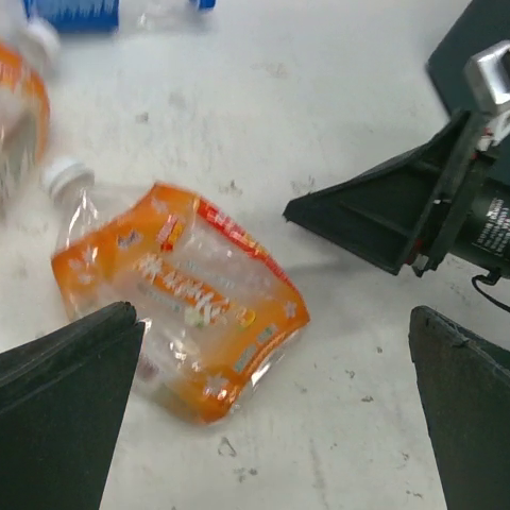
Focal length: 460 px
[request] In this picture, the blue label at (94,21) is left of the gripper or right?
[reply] left
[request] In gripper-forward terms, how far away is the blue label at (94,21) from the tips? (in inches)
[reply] roughly 12.0 in
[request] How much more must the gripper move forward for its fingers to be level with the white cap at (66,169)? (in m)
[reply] roughly 0.185 m
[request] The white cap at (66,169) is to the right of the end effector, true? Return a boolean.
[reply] false
